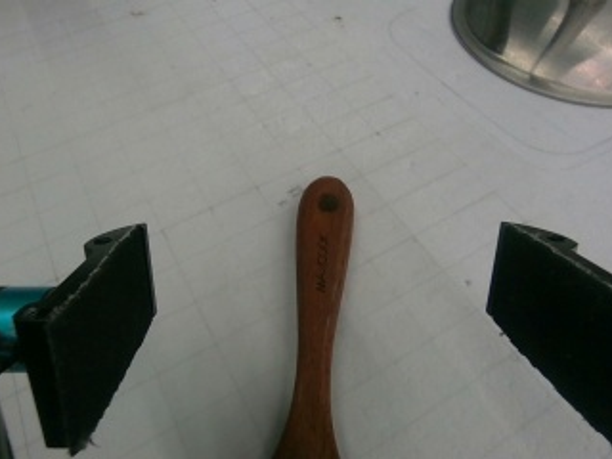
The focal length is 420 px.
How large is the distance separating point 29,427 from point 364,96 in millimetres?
216

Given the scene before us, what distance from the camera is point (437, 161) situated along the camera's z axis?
210mm

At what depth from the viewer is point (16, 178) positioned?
197mm

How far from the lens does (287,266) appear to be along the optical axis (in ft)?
0.58

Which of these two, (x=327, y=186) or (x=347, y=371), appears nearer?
(x=347, y=371)

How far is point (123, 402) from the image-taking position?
14.4 cm

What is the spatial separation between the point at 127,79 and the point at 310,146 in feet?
0.40

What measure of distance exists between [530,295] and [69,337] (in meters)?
0.09

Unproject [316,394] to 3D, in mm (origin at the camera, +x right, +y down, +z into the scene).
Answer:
(3, 55, 138)

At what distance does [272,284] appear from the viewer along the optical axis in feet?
0.56

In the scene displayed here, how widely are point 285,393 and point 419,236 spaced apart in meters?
0.09

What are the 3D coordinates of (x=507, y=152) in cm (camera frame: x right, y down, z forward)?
(10.0, -3.9, 21.4)

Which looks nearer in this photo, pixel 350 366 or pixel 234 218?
pixel 350 366

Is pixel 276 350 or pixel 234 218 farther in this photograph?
pixel 234 218

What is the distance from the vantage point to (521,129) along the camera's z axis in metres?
0.22

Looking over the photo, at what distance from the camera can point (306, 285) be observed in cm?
15.8

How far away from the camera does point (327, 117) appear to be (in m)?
0.23

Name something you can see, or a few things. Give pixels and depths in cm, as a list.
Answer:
- handle [322,259]: 16.2 cm
